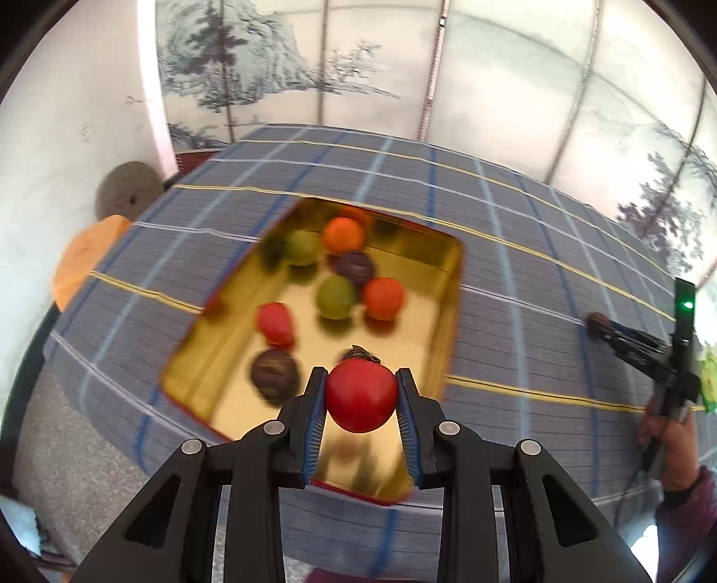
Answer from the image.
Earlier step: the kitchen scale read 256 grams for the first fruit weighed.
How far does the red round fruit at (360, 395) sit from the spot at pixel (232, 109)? About 1470 mm.
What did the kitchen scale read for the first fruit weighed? The scale read 256 grams.
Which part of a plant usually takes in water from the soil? The roots usually take in water from the soil.
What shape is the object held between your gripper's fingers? It is round.
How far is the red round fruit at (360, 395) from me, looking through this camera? About 96 mm.
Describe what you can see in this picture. A black gripper holds a round red fruit above a shiny gold tray of assorted fruit on a table with a grey plaid cloth, while a hand holds another black device on the right.
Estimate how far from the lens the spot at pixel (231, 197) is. About 357 mm.
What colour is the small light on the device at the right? Bright green.
